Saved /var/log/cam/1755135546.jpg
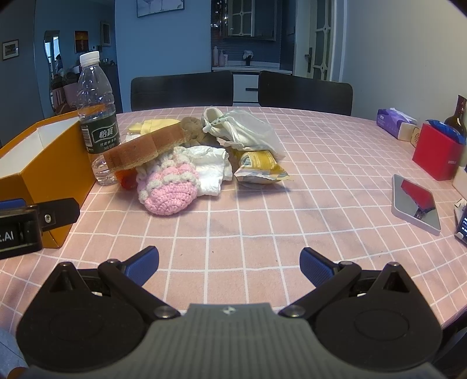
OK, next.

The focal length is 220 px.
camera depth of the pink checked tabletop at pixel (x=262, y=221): 278 millimetres
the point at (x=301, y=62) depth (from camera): 1658 millimetres
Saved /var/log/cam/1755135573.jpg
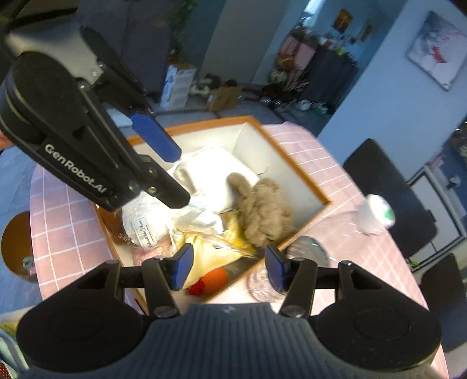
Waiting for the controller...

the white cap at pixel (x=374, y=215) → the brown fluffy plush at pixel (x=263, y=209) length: 129 millimetres
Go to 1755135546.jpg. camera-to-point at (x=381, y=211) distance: 291 millimetres
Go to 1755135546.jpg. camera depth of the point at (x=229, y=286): 204 millimetres
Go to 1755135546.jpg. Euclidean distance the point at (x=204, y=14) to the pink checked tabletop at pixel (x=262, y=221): 1941 millimetres
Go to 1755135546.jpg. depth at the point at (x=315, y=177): 362 millimetres
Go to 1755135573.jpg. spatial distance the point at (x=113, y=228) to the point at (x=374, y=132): 1905 millimetres
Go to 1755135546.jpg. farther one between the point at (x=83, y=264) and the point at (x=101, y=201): the point at (x=101, y=201)
